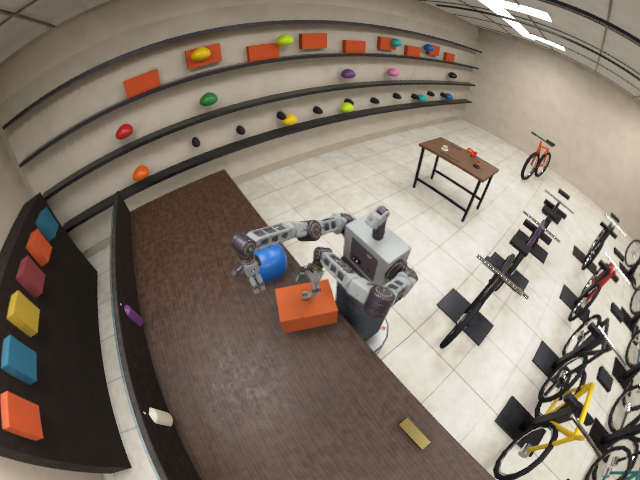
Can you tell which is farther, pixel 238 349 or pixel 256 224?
pixel 256 224

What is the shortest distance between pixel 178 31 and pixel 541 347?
5.870 metres

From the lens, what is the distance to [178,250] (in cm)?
186.3

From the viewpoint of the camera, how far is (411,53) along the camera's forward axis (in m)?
4.122

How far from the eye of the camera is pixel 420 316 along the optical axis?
251.3cm

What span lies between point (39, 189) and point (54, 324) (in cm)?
202.0

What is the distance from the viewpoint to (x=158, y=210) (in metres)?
2.241

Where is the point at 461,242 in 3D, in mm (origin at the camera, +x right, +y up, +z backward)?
(2038, -36, -3258)

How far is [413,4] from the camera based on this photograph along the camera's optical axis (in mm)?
3509

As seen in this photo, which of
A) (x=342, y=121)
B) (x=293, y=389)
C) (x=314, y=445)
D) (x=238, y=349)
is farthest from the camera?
(x=342, y=121)

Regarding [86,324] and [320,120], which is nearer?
[86,324]

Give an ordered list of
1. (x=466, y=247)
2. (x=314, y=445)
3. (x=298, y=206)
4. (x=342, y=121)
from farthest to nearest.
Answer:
(x=342, y=121), (x=298, y=206), (x=466, y=247), (x=314, y=445)

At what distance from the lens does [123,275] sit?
1.421 m

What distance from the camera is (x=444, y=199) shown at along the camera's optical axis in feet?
12.970

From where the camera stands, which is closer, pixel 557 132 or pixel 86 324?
pixel 86 324

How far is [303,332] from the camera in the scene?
1.417m

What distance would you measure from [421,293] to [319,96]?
3.513 meters

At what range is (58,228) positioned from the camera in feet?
6.695

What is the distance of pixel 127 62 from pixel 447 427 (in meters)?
5.222

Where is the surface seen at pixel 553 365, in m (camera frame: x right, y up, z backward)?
(2.724, -1.464, -1.786)

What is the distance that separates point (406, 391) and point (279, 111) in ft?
12.985

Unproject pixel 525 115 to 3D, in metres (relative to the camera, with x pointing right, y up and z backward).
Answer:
(6.321, 3.830, -5.296)

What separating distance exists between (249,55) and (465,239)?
13.187 feet
